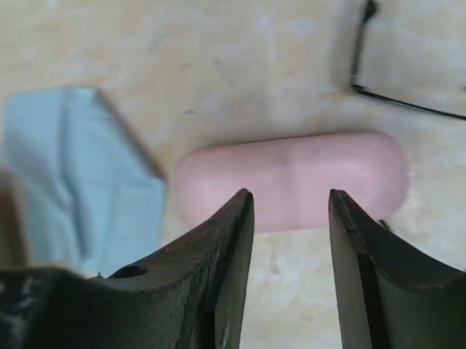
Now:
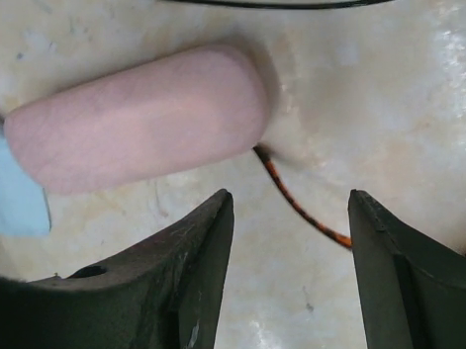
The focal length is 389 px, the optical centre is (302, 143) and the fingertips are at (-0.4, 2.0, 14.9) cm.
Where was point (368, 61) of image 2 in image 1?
out of view
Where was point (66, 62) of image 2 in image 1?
[231, 124]
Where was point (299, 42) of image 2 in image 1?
[429, 142]
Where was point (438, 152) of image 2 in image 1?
out of view
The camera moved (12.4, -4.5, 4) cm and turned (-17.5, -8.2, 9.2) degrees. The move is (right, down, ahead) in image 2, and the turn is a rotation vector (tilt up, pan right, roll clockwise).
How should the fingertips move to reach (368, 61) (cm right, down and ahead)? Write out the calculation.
Match in image 1: out of view, so can't triangulate
Estimated depth ≈ 20.9 cm
Right of the camera = (x - centre x) × depth / focal length = (368 - 302) × 20.9 / 389 = 3.5 cm
Down from the camera = (y - centre y) × depth / focal length = (61 - 143) × 20.9 / 389 = -4.4 cm
Offset = (right, down, depth) - fingertips = (3.5, -4.4, 20.9) - (-0.4, 2.0, 14.9) = (3.9, -6.4, 6.0) cm
Would the fingertips close on that exact spot? no
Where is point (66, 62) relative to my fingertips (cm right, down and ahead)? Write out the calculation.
Match in image 1: (231, 124)
Lens distortion: small
Corrected for the turn = (231, 124) rotated by (17.5, 8.2, -9.2) degrees = (273, 9)
Disparity in x = 273 - 66 = 207 px
Pixels from centre = 273 - 302 = -29 px
Depth = (focal length × move right - pixels from centre × move ahead) / disparity = (389 × 12.4 - (-29) × 4) / 207 = (4823.6 - (-116)) / 207 = 4939.6 / 207 = 23.9 cm
Right of the camera ≈ -14.7 cm
Down from the camera ≈ -5.0 cm
Offset = (right, down, depth) - fingertips = (-14.7, -5.0, 23.9) - (-0.4, 2.0, 14.9) = (-14.3, -7.0, 9.0) cm
Would the fingertips close on that exact spot? no
